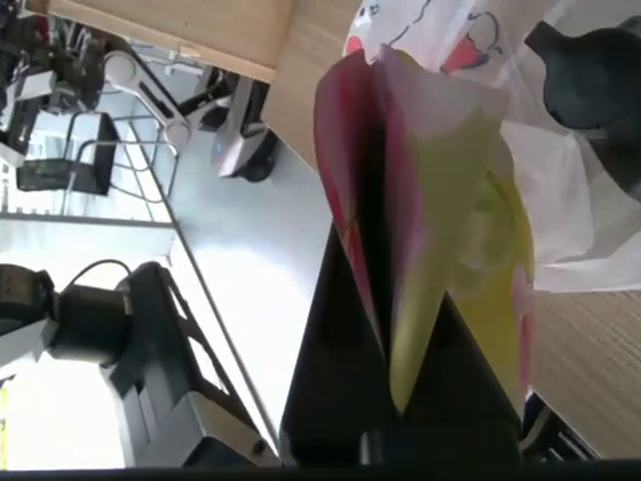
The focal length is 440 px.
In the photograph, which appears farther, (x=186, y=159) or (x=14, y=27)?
(x=186, y=159)

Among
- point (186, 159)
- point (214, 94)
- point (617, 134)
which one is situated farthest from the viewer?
point (186, 159)

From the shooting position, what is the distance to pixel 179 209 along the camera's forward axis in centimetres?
283.8

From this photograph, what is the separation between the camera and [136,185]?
129.82 inches

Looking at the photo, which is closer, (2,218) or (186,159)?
(2,218)

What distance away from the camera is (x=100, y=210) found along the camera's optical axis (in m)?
2.975

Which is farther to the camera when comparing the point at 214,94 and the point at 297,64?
the point at 214,94

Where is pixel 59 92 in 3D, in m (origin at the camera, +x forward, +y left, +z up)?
(1.304, 0.780, 0.442)

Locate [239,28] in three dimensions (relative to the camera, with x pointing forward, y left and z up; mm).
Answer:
(520, 96, 254)

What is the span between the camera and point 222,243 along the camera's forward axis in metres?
2.320

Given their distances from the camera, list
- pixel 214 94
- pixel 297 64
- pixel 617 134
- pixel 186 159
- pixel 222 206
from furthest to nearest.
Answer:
pixel 186 159 → pixel 222 206 → pixel 214 94 → pixel 297 64 → pixel 617 134

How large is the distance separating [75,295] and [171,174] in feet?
8.900

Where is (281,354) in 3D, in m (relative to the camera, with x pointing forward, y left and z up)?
(1.822, 0.163, -0.480)

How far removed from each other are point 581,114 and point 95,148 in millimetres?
3097

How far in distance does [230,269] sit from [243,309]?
0.818 feet

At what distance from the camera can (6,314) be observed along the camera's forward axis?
16.01 inches

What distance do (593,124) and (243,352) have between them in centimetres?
205.2

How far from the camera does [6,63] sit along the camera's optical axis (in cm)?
117.9

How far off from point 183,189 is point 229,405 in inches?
101.69

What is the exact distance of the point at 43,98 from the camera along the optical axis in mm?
1317

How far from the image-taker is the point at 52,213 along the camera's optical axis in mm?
2835

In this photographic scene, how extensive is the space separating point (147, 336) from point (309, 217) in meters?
1.296

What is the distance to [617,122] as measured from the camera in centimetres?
12.5
